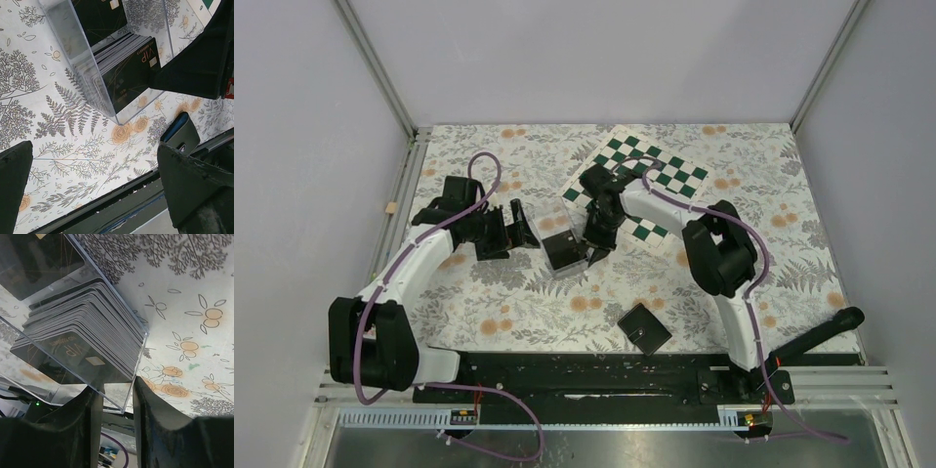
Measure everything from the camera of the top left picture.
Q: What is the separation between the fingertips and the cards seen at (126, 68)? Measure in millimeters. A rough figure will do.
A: roughly 108 mm
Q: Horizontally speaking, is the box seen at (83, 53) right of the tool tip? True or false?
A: false
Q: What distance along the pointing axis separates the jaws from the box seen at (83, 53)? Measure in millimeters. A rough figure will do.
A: roughly 120 mm
